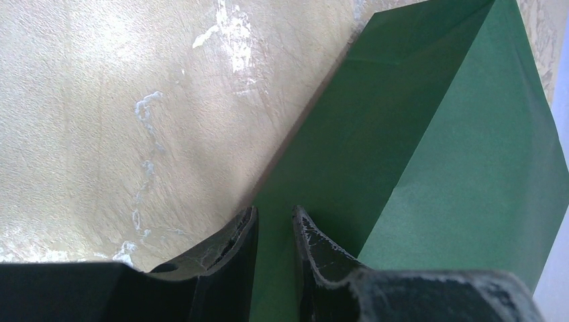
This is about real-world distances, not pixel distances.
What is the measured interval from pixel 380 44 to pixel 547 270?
0.505 meters

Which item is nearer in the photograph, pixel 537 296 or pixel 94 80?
pixel 94 80

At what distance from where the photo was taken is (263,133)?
191 mm

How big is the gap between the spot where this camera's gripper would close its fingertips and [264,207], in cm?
3.6

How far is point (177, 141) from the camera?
0.167m

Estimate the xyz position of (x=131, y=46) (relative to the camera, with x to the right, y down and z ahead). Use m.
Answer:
(-0.080, -0.060, 0.146)

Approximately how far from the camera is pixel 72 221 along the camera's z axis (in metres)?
0.150

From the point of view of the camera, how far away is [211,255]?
0.083 m

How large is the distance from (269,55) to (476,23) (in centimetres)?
11.3

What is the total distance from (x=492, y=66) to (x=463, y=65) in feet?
0.089

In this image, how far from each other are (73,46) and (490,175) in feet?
0.764

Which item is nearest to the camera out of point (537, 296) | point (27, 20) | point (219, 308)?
point (219, 308)

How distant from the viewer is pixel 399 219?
0.437 ft

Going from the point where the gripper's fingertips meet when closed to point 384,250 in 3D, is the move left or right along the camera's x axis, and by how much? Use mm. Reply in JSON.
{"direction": "right", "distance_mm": 51}

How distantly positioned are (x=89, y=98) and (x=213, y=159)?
7.1 cm

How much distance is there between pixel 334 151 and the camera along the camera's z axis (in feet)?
0.541

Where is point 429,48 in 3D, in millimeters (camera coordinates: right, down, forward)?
(76, -62, 155)

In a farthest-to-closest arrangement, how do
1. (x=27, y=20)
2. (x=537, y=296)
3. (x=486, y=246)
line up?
(x=537, y=296), (x=486, y=246), (x=27, y=20)

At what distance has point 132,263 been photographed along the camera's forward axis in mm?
170

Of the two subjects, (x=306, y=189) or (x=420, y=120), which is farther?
(x=306, y=189)

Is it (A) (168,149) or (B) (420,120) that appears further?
(A) (168,149)

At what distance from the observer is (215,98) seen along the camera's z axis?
17.2 centimetres

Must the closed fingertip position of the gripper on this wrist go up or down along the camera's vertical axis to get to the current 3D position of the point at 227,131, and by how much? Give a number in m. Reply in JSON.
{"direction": "up", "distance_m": 0.044}

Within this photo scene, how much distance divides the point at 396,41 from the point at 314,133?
2.92 inches

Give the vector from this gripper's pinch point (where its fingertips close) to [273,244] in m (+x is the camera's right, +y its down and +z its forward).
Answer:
(-0.001, 0.021, 0.013)

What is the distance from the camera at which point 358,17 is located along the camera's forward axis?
0.206m

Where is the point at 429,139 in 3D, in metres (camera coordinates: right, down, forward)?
(0.066, -0.012, 0.135)
